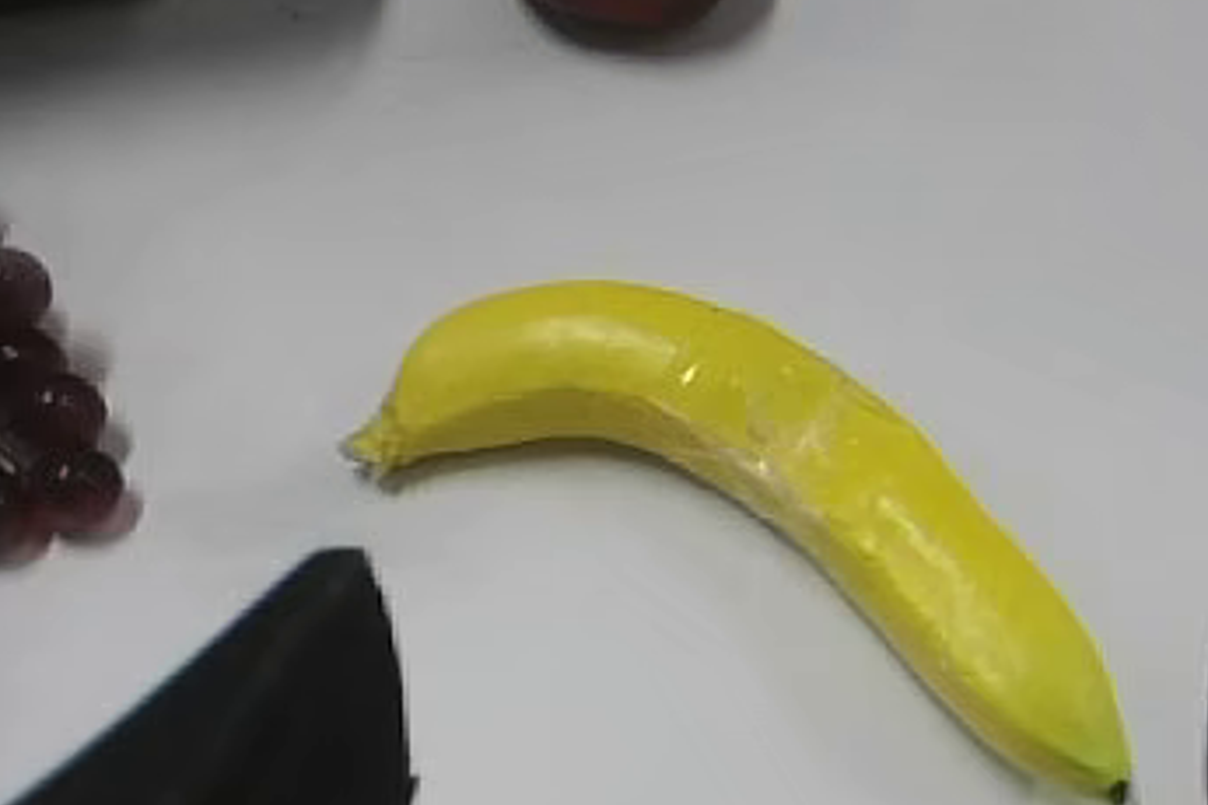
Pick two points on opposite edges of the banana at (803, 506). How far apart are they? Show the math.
True span ≈ 16.5 cm
Opposite edges: (421, 332), (1093, 638)
Apparent span = √((1093 - 421)² + (638 - 332)²) = 738 px
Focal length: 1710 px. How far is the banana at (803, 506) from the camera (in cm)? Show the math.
Depth = focal length · true span / apparent span = 1710 · 16.5 / 738 = 38.2 cm
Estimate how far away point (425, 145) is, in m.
0.467
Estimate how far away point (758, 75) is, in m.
0.481
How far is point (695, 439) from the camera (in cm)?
37.3
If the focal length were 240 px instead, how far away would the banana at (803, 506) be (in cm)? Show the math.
Depth = focal length · true span / apparent span = 240 · 16.5 / 738 = 5.4 cm
